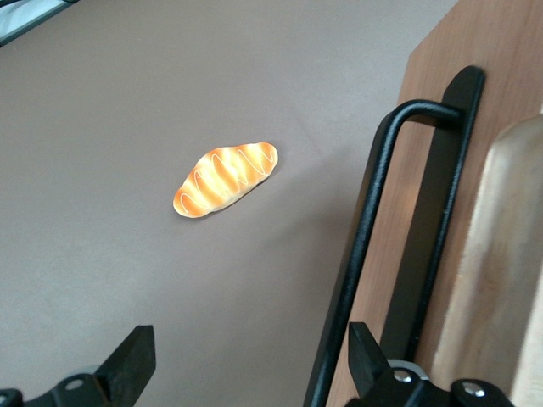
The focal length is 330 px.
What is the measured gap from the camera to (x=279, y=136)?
1.315 ft

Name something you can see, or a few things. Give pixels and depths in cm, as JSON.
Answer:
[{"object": "handle bar", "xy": [366, 246], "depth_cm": 13.9}]

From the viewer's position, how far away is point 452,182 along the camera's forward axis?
0.477 ft

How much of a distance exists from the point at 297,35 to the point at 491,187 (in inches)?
13.64

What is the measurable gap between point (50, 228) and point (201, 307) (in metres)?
0.20

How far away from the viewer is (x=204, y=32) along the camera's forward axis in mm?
400

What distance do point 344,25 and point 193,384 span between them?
1.561 ft

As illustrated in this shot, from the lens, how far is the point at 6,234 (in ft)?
1.28

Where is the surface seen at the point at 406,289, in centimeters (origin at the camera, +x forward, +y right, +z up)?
(15.8, 6.4, -3.9)

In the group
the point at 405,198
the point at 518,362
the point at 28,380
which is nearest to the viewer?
the point at 518,362

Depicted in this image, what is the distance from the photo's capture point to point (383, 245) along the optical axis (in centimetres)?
20.1

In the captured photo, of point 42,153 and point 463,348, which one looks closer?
point 463,348

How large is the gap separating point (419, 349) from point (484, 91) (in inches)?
4.61

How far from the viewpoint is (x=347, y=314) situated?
13.9cm

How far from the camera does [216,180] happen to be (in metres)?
0.36

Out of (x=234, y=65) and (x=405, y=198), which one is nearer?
(x=405, y=198)

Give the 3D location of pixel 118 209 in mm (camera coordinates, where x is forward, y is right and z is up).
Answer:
(395, -187, -1)

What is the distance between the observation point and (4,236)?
0.39 m
